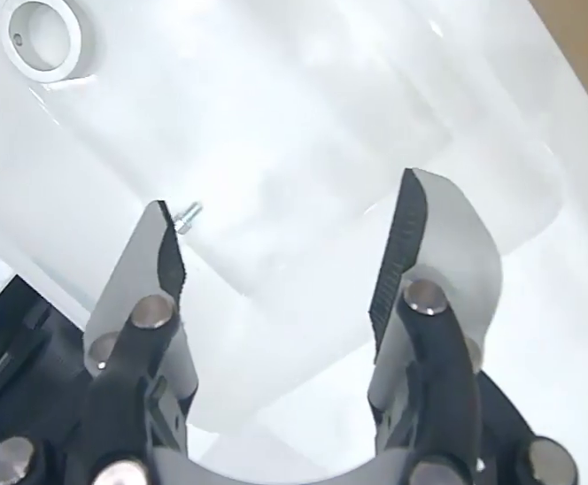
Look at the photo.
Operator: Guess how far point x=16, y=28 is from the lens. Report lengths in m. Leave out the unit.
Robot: 0.225
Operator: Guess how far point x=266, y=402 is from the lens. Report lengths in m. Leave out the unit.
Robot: 0.355
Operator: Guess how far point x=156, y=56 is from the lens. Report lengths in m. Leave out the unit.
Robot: 0.232
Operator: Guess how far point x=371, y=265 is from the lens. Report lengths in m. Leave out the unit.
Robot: 0.283
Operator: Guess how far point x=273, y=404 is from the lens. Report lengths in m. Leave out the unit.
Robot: 0.356
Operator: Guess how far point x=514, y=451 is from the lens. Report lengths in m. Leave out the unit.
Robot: 0.075
